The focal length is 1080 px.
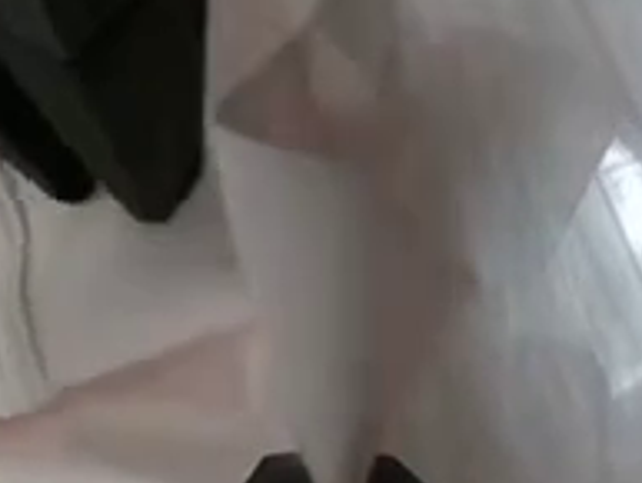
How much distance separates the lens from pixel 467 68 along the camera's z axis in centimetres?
15.5

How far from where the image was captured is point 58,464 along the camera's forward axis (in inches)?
5.92

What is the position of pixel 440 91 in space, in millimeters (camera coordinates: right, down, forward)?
(16, -21, 155)

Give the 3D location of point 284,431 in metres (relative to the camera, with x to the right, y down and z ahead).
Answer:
(-0.005, 0.026, 0.146)

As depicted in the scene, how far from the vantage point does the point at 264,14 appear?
0.16m

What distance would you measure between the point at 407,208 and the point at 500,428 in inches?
1.29

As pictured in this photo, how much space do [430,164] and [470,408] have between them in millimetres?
34

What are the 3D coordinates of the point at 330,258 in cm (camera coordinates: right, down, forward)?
(0.1, 0.3, 15.1)

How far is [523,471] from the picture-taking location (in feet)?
0.47

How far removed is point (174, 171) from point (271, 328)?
2.5 cm

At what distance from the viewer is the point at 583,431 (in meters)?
0.14

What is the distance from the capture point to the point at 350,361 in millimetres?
147

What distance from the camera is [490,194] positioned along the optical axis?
15.2 cm

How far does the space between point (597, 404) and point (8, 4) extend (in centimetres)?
8.9

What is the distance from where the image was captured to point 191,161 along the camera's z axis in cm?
15.0

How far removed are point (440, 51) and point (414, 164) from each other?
17 mm

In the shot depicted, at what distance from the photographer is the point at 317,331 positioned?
149 mm
